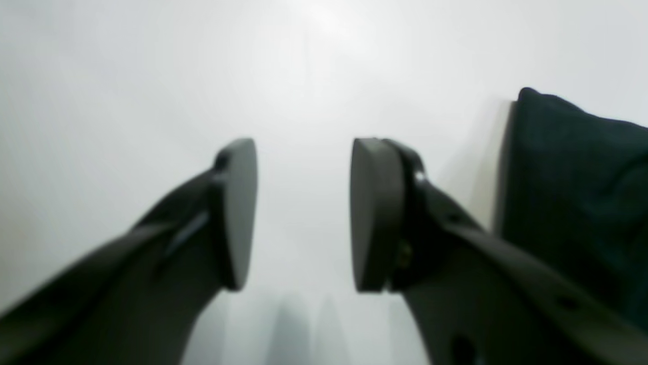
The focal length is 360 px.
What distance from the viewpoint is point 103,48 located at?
0.625ft

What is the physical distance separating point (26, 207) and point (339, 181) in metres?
0.16

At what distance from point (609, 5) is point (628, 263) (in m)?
0.17

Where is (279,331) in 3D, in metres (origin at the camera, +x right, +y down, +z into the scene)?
(-0.022, 0.074, 0.178)

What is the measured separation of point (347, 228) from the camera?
0.19 metres

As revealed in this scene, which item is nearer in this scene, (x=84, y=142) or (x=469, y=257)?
(x=469, y=257)

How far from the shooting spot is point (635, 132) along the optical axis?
228mm

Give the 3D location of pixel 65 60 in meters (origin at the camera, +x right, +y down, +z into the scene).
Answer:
(-0.138, -0.065, 0.186)

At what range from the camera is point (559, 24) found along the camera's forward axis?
0.24 m

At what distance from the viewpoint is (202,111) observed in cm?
19.3

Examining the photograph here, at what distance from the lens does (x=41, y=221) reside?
0.17 m

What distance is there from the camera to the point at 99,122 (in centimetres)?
18.3

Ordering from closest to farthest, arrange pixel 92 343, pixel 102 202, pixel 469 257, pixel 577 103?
pixel 92 343
pixel 469 257
pixel 102 202
pixel 577 103

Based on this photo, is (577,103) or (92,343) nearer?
(92,343)

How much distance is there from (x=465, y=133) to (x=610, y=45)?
12.8cm

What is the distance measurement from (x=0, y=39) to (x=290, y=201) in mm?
176

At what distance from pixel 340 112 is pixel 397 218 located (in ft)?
0.41

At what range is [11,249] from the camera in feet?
0.54

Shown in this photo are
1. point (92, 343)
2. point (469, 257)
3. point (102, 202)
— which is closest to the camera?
point (92, 343)

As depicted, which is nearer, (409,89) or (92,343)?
(92,343)

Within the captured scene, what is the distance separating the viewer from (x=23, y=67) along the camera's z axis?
18.2 centimetres

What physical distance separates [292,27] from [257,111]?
5.6 cm

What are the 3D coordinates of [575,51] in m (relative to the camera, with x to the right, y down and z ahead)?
(0.162, -0.085, 0.241)
